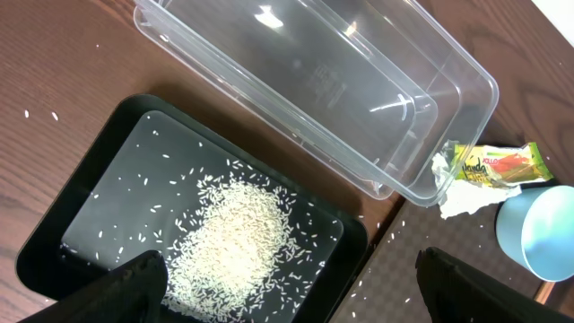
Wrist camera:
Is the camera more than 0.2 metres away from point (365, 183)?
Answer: Yes.
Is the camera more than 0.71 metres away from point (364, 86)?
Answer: No.
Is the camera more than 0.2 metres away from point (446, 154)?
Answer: Yes.
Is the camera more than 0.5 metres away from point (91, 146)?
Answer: No.
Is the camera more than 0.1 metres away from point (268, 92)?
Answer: Yes.
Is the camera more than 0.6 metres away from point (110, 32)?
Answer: No.
